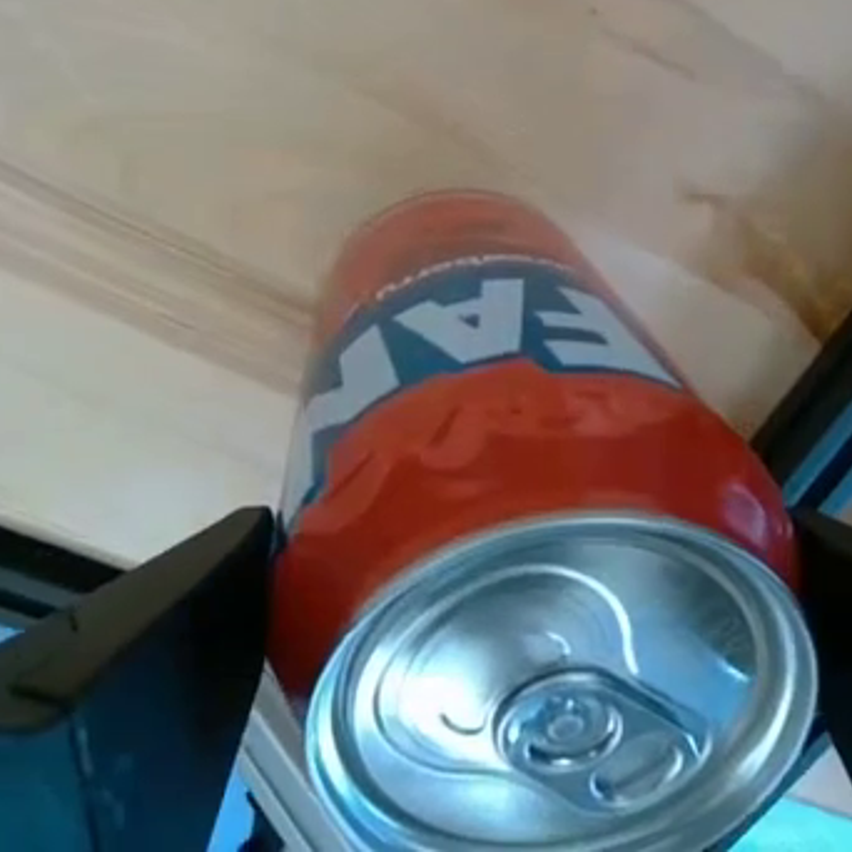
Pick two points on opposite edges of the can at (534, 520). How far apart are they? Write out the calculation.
Actual size ≈ 5.9 cm
Opposite edges: (286, 519), (789, 523)
Size in pixels = sqrt((789 - 286)^2 + (523 - 519)^2) = 503 px
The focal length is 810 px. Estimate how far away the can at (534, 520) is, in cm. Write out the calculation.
Distance = focal length * actual size / size in pixels = 810 * 5.9 / 503 = 9.5 cm
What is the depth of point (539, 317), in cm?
11.3
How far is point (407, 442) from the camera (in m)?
0.09
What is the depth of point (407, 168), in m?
0.18
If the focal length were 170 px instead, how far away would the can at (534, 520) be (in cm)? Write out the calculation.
Distance = focal length * actual size / size in pixels = 170 * 5.9 / 503 = 2.0 cm
